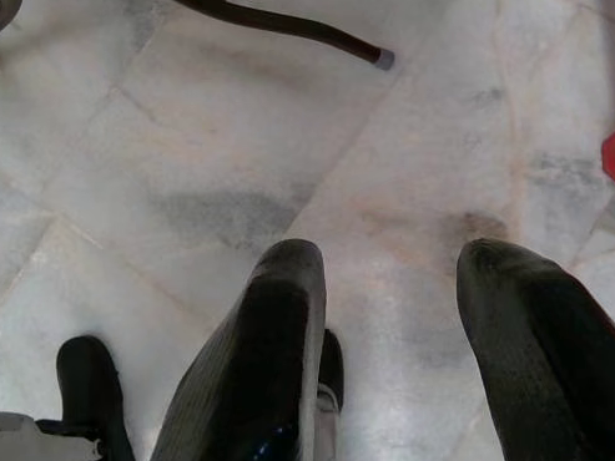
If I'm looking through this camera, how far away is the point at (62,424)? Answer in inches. 22 in.
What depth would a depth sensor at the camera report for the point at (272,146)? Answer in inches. 27 in.
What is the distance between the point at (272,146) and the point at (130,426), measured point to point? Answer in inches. 16 in.
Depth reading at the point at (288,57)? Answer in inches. 27 in.
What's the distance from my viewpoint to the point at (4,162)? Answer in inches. 28 in.
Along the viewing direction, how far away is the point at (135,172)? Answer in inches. 27 in.
